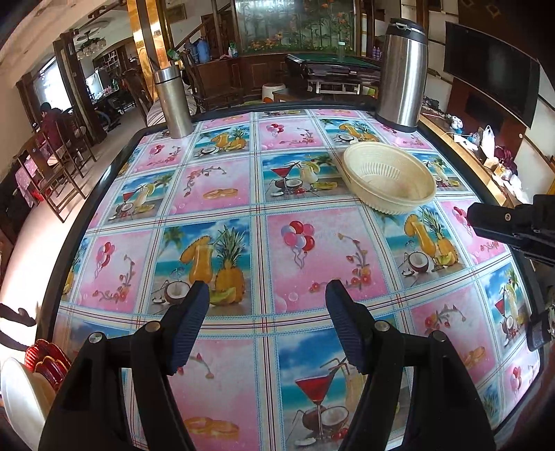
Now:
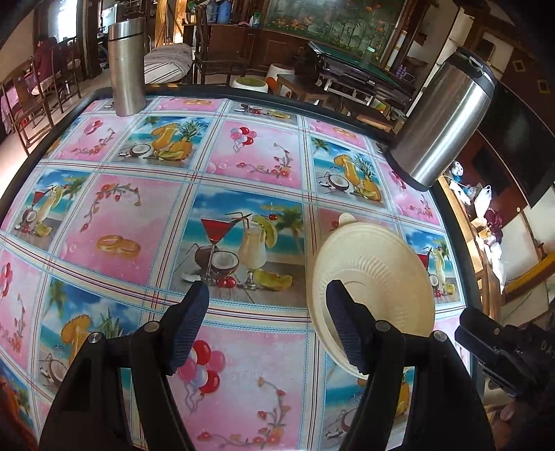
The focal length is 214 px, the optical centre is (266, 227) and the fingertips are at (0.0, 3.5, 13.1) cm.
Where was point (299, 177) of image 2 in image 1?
[320, 140]
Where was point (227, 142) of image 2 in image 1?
[267, 134]
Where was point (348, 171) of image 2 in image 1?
[350, 131]
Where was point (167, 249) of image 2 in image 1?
[256, 185]
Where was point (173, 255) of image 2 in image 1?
[261, 187]
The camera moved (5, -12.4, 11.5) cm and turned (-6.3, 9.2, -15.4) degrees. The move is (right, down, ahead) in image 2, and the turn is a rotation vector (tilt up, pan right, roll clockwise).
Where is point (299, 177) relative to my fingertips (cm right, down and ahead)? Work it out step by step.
In image 1: (320, 140)
Lens distortion: too large to triangulate
Depth by eye ≈ 27.7 cm
Right of the camera ≈ 4.4 cm
Down from the camera ≈ -6.6 cm
From the fingertips = (right, down, depth) − fingertips = (4.4, -6.6, 27.7) − (0.0, 3.5, 13.1) = (4.4, -10.1, 14.6) cm
If I closed now, would that point be between the fingertips? no
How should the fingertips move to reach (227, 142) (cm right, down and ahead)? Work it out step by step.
In image 1: (267, 134)
Lens distortion: too large to triangulate
Depth by eye ≈ 28.5 cm
Right of the camera ≈ -5.6 cm
Down from the camera ≈ -12.1 cm
From the fingertips = (right, down, depth) − fingertips = (-5.6, -12.1, 28.5) − (0.0, 3.5, 13.1) = (-5.6, -15.6, 15.4) cm
If I closed now, would that point be between the fingertips? no
